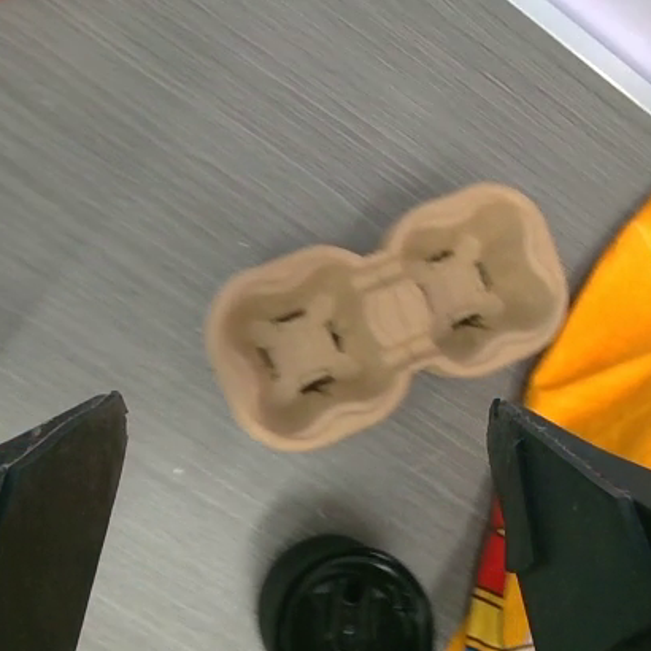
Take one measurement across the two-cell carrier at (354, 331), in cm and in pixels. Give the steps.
Physical size ≈ 21.4 cm
Endpoints: (219, 382), (557, 256)
Apparent size = sqrt((557 - 219)^2 + (382 - 256)^2) = 361 px
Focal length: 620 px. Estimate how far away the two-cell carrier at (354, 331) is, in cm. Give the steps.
Depth = focal length * physical size / apparent size = 620 * 21.4 / 361 = 36.8 cm
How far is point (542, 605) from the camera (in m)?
0.113
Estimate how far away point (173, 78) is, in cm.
41.2
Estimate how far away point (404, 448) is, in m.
0.422
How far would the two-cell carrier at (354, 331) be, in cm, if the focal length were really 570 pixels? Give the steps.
Depth = focal length * physical size / apparent size = 570 * 21.4 / 361 = 33.8 cm
